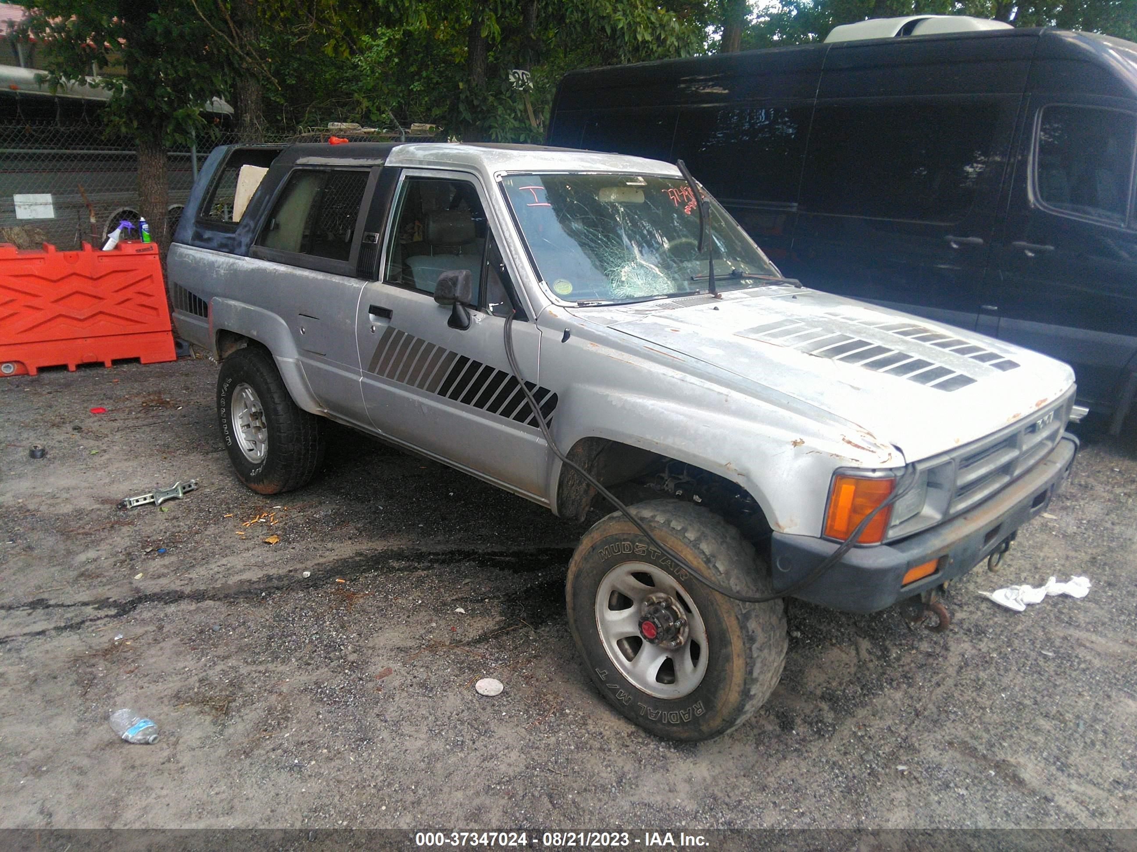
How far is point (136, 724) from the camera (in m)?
2.904
